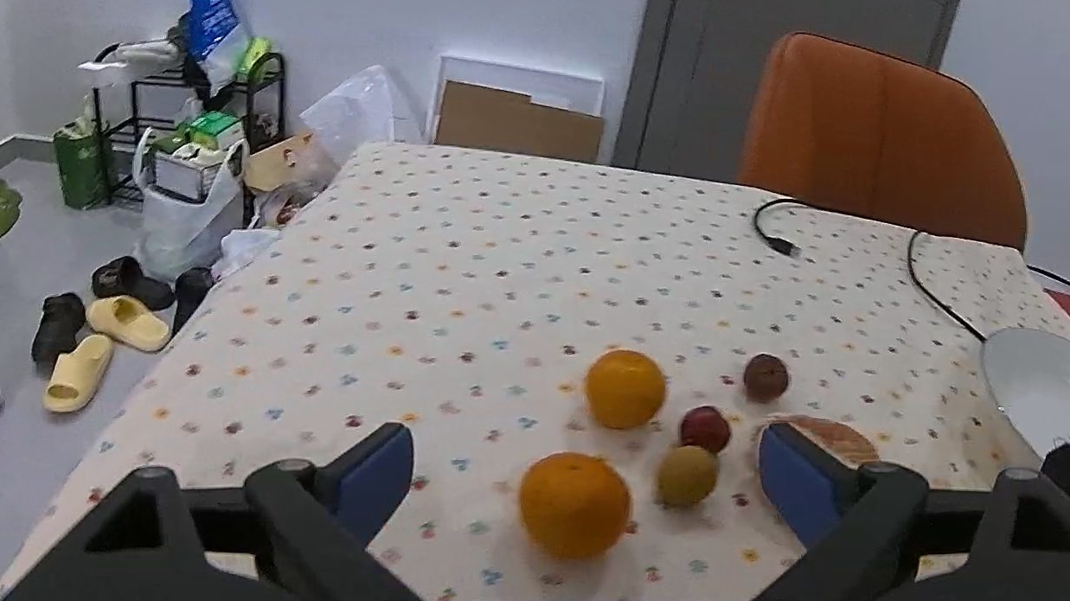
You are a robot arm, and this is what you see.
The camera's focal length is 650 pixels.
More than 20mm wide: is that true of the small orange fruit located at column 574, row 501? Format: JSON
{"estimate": true}
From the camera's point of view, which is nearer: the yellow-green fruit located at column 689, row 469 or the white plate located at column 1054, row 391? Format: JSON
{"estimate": "yellow-green fruit"}
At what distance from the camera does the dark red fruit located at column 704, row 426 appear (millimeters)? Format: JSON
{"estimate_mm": 289}
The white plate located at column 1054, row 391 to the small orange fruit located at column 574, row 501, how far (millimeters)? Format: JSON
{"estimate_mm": 379}
